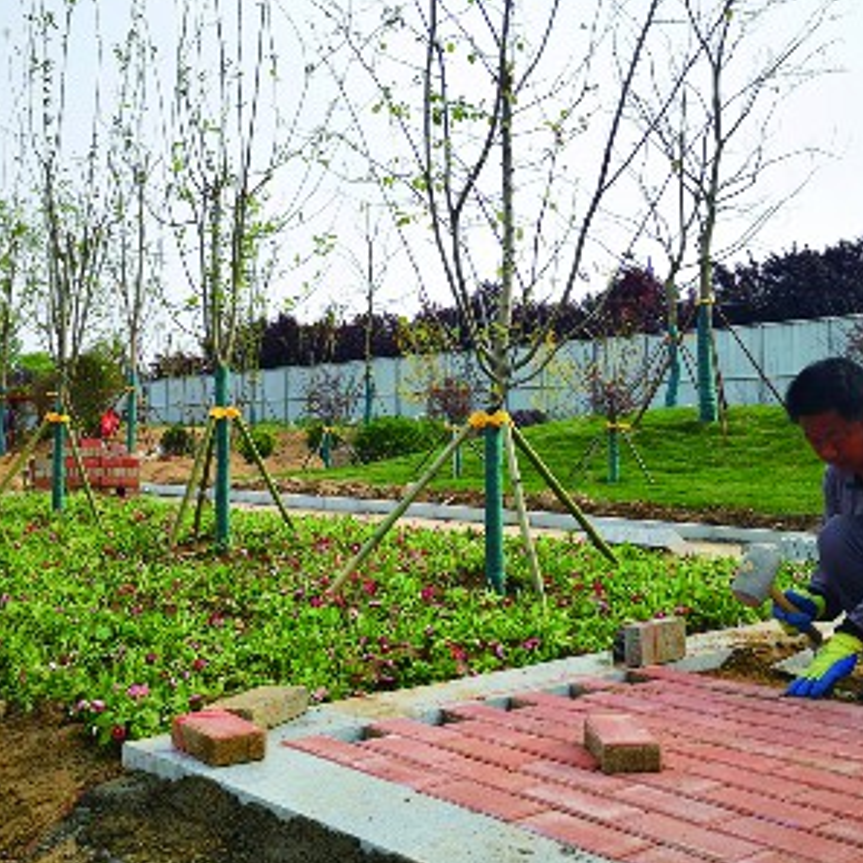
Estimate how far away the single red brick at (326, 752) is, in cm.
356.4
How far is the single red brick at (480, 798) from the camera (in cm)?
305.3
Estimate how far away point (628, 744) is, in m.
3.248
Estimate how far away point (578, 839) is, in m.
2.760
